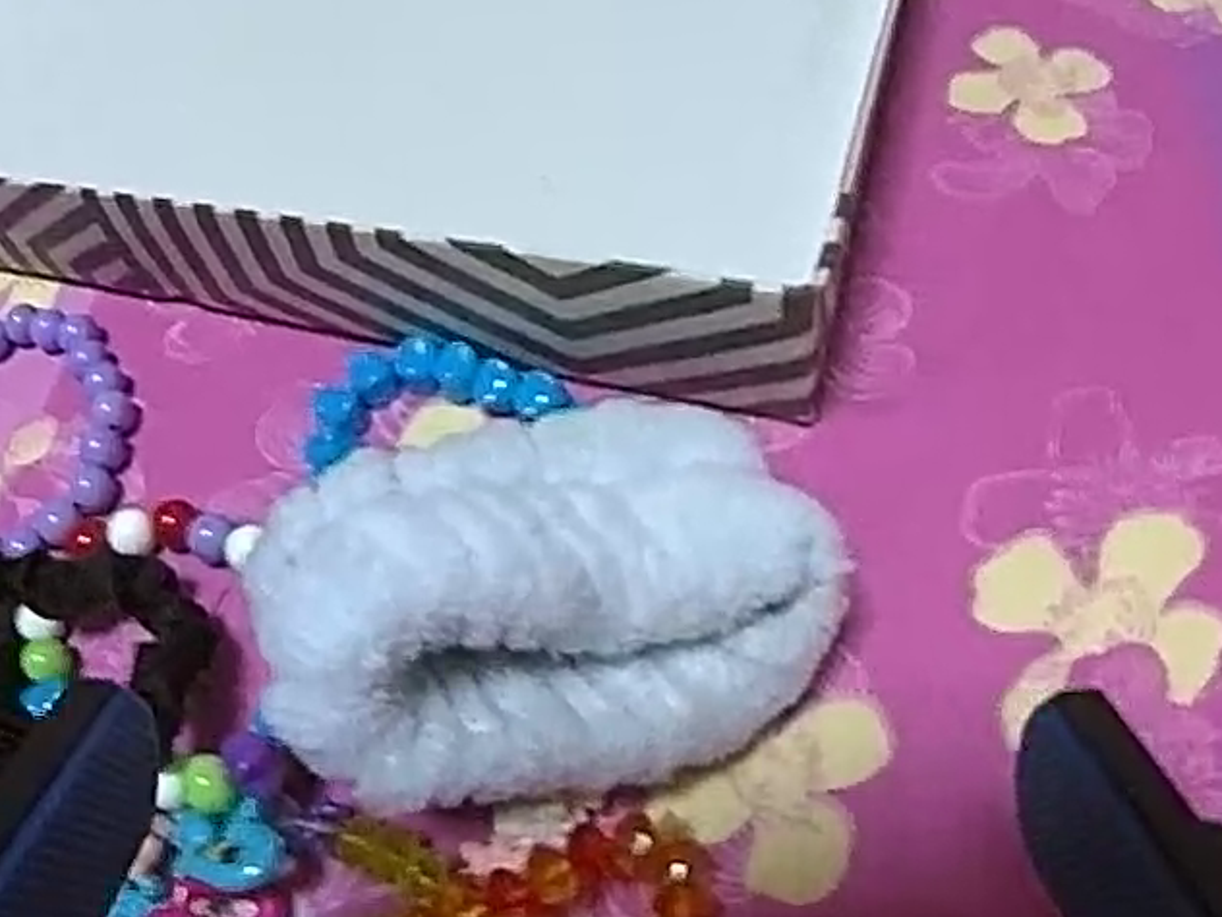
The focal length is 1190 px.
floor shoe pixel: Not found.
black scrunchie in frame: 1.
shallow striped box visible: 1.
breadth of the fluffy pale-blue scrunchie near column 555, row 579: 0.056 m.
